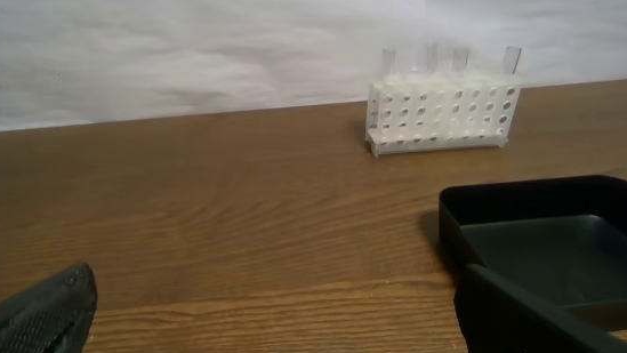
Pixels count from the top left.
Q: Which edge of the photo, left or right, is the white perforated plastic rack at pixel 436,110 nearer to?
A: Right
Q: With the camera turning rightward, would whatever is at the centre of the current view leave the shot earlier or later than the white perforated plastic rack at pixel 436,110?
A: Earlier
